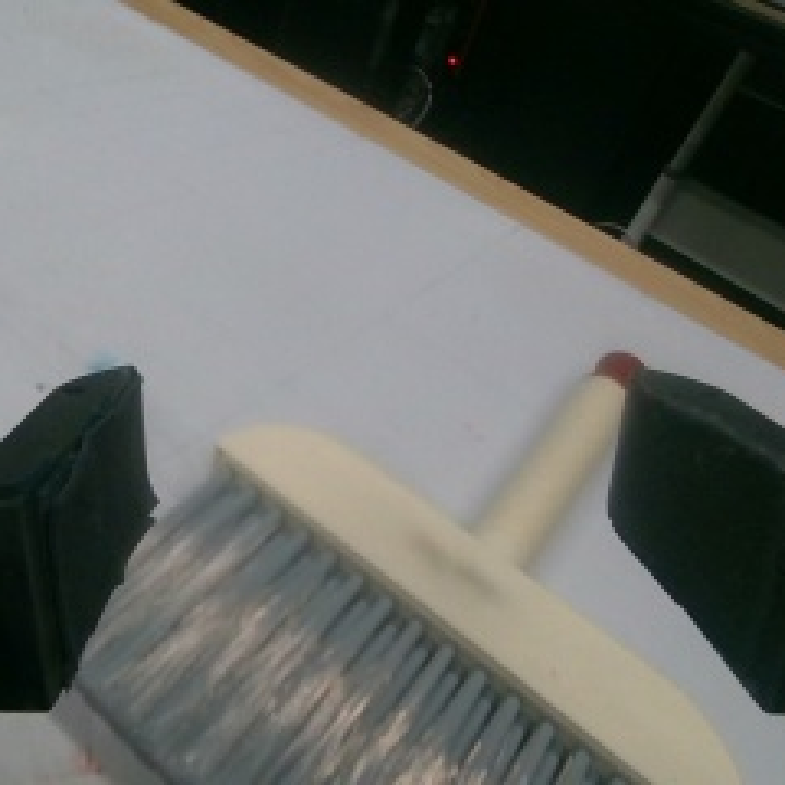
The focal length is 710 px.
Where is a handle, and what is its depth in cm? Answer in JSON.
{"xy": [518, 521], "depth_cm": 22.0}
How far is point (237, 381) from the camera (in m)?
0.261
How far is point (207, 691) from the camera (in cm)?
16.0
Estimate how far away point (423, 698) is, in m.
0.171
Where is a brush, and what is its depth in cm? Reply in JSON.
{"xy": [335, 645], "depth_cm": 17.5}
